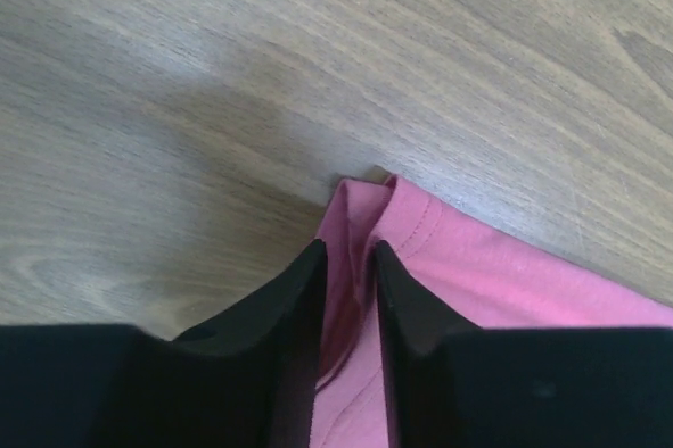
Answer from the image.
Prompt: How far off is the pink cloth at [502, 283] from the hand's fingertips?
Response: 74 mm

